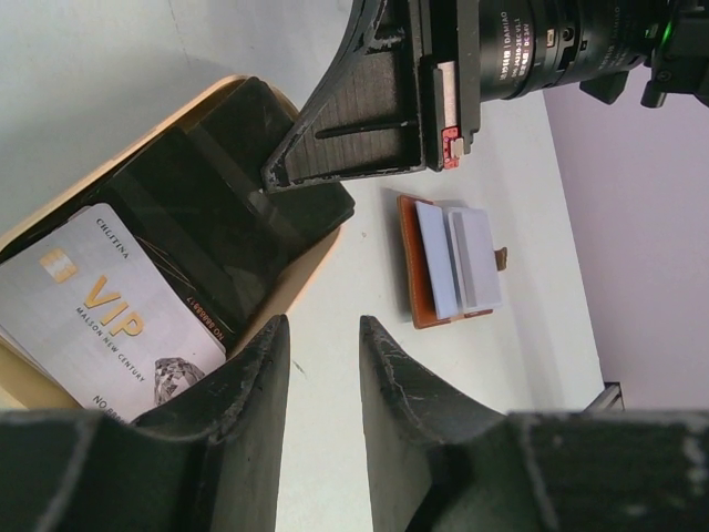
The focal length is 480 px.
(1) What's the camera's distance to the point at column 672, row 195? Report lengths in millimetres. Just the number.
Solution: 721
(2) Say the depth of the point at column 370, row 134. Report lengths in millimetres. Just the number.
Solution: 239
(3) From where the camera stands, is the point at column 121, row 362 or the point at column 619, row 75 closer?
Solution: point at column 121, row 362
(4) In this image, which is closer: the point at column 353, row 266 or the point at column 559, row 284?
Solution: point at column 353, row 266
